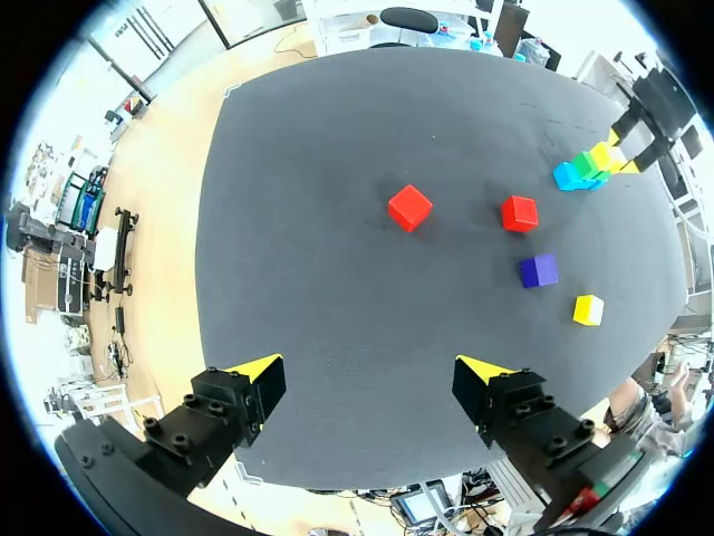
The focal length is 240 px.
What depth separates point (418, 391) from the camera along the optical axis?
0.690 feet

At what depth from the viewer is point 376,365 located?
0.22m

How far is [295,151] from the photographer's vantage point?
0.854 ft

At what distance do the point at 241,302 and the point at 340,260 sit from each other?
0.407ft

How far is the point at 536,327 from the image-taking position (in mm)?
209

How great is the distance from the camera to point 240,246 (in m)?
0.25

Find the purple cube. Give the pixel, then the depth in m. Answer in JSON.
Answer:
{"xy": [539, 269], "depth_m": 0.189}

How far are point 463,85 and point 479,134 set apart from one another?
11.9cm

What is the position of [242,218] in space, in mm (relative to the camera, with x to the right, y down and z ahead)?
(-153, -67, 252)

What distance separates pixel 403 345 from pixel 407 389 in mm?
46

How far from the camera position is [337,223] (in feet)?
0.79

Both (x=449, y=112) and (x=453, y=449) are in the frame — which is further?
(x=449, y=112)

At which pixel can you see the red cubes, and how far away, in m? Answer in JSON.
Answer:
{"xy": [409, 208], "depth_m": 0.209}

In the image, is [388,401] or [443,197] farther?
[443,197]

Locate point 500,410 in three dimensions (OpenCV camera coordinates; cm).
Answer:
(4.6, 4.7, 6.1)

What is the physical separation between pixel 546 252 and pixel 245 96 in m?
0.53

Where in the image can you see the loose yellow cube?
[588,308]

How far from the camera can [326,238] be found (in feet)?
0.79

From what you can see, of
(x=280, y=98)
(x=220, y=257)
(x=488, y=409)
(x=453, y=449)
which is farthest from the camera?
(x=280, y=98)

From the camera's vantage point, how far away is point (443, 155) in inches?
9.66
